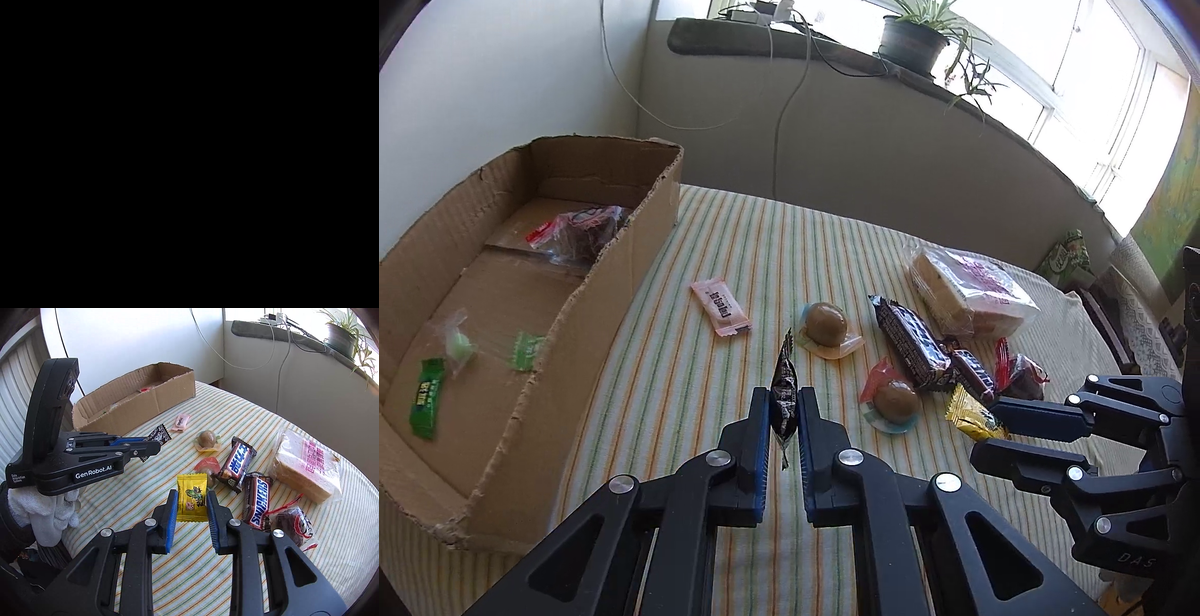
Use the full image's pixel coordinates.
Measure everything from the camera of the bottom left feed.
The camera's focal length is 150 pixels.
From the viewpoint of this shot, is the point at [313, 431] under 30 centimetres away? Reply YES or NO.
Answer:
NO
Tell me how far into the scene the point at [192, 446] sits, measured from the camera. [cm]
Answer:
Roughly 21.8 centimetres
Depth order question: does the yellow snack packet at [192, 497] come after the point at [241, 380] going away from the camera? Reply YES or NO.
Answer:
NO
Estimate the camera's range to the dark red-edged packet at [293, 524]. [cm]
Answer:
Roughly 10.5 centimetres
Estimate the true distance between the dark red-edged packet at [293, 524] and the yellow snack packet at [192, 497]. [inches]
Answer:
Roughly 4.1 inches
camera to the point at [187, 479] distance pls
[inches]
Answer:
Roughly 5.1 inches
